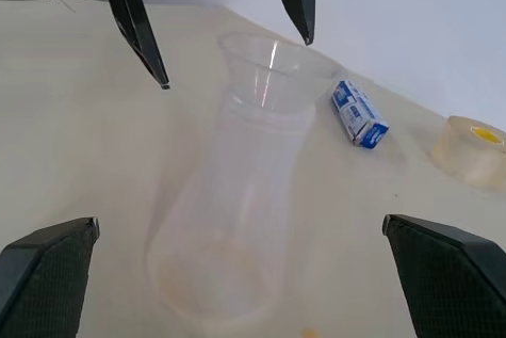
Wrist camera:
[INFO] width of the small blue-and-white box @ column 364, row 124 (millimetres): 38
